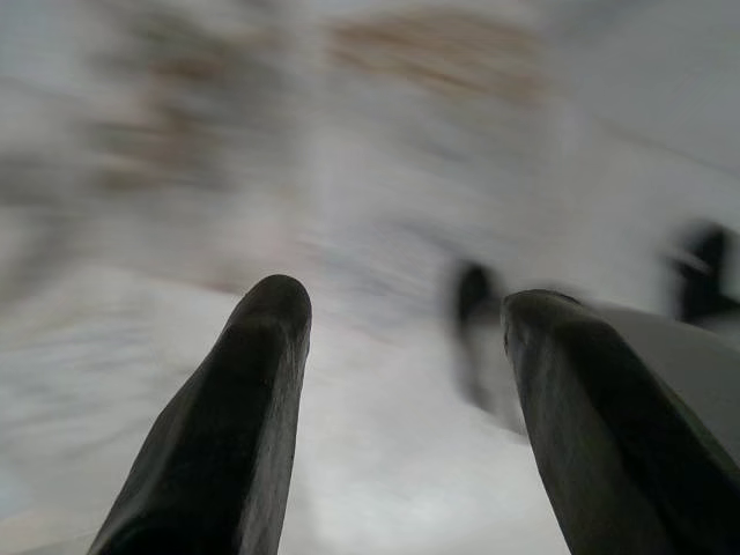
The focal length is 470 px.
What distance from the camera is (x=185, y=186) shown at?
2.477ft

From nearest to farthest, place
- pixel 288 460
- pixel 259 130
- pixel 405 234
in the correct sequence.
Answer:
pixel 288 460
pixel 405 234
pixel 259 130

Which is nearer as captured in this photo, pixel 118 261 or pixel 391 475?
pixel 391 475

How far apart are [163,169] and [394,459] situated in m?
0.58

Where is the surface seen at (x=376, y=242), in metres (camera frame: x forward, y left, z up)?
(0.623, -0.004, 0.047)

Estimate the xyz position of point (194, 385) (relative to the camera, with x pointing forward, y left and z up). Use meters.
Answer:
(0.064, 0.024, -0.015)

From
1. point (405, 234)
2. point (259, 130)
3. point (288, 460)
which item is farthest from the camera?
point (259, 130)

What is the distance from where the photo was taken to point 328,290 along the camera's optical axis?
2.101ft

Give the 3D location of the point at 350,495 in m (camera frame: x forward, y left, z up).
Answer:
(0.667, 0.032, -0.310)

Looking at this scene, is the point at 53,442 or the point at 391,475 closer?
the point at 391,475

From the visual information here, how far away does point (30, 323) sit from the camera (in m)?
0.79

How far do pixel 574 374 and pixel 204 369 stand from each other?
0.05 metres

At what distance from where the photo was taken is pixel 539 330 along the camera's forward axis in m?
0.08

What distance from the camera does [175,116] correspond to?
29.83 inches

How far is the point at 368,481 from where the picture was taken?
0.66 meters

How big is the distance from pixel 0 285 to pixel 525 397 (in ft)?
3.19

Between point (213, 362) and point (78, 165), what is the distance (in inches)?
34.80

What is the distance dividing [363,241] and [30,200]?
59.9 centimetres

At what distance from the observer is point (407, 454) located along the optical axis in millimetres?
650

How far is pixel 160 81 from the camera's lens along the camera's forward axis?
2.495ft

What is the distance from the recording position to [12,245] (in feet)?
2.61

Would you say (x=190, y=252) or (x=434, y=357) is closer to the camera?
(x=434, y=357)

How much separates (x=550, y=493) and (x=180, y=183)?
78.2 cm
